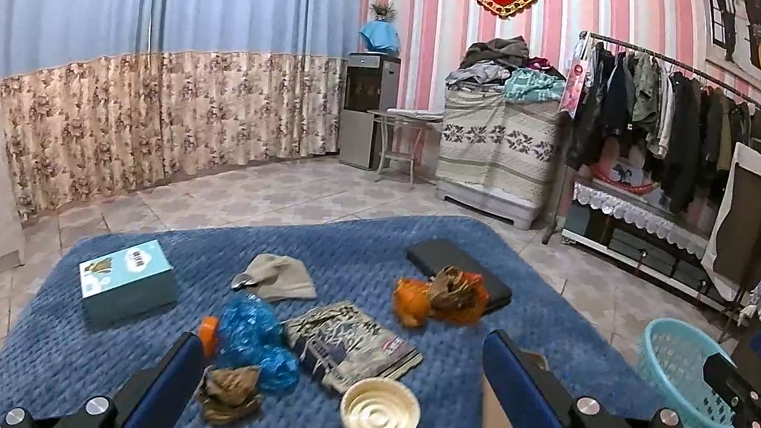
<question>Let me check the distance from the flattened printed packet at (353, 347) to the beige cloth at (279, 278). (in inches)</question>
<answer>about 5.2in</answer>
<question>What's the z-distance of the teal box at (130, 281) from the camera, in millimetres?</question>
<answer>about 308mm</answer>
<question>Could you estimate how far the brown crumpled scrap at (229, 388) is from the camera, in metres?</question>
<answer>about 0.229m</answer>
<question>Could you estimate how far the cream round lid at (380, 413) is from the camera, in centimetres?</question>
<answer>about 24.7cm</answer>
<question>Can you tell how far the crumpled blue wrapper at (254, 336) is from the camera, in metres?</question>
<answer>about 0.282m</answer>
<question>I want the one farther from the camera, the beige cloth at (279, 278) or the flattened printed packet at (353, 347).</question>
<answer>the beige cloth</answer>
